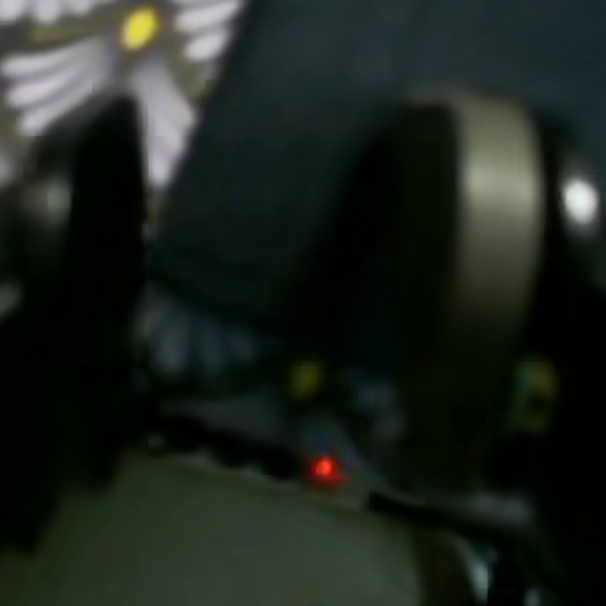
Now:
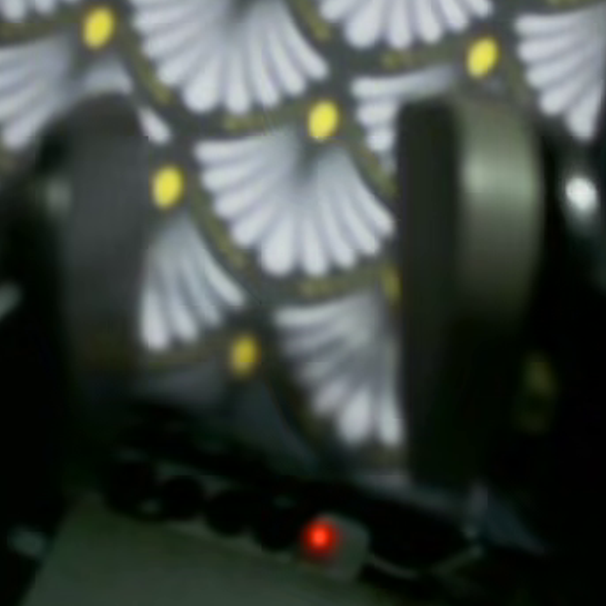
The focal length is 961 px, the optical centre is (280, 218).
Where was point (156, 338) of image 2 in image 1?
out of view
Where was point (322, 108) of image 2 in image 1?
[138, 16]
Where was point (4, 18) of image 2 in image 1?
out of view
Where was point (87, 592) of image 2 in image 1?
[104, 521]
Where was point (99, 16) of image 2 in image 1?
out of view
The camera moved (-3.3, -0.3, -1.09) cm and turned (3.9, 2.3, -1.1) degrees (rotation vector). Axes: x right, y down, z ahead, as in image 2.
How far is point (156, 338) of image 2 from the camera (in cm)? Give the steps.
Match in image 1: out of view, so can't triangulate
Depth by eye ≈ 14.9 cm
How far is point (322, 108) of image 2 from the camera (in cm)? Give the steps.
Match in image 1: (138, 16)
Lens distortion: small
Without the rotation = (138, 16) rotated by (-3.9, -2.3, 1.1) degrees = (104, 79)
Parallax in x = 104 - 322 = -218 px
Pixels from centre = 104 - 280 = -176 px
Depth = (focal length × move right - pixels from centre × move ahead) / parallax = (961 × (-3.3) - (-176) × (-1.09)) / (-218) = (-3171.3 - 191.84) / (-218) = -3363.14 / (-218) = 15.4 cm
